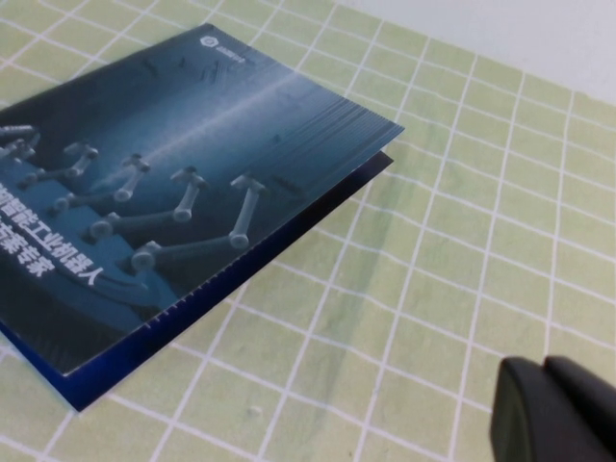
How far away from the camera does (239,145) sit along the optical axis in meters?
0.414

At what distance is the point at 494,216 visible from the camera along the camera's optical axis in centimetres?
44.8

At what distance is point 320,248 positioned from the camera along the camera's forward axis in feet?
1.298

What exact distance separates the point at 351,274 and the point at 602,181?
260 mm

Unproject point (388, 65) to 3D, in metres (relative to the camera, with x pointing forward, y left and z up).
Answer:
(0.544, -0.076, 0.165)

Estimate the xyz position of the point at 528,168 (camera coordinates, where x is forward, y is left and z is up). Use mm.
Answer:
(492, -186, 62)

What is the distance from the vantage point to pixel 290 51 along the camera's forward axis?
526 millimetres

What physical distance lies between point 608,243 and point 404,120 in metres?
0.188

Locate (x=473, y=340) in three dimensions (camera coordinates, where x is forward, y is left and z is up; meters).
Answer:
(0.374, -0.106, -0.062)

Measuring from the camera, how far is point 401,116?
502 millimetres

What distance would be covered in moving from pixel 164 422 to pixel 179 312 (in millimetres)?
66

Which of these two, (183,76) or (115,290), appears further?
(183,76)

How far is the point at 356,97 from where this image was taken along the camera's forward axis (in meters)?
0.506

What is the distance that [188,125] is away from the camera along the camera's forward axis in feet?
1.373

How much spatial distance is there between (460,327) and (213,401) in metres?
0.165

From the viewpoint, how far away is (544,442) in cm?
8.5

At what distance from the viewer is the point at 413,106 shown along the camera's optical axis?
1.688ft

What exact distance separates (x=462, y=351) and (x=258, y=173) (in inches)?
6.97

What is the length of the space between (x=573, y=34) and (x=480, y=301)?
305mm
